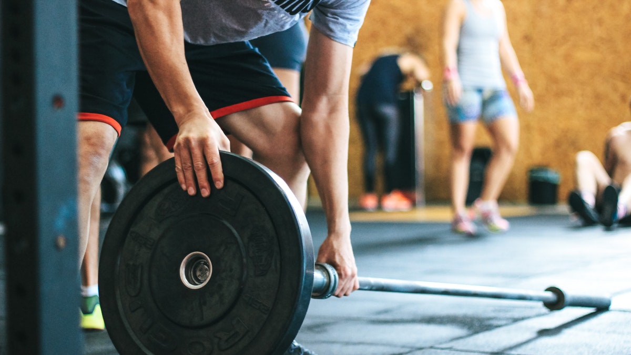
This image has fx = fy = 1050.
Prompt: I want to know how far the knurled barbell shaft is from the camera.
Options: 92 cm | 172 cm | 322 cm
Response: 322 cm

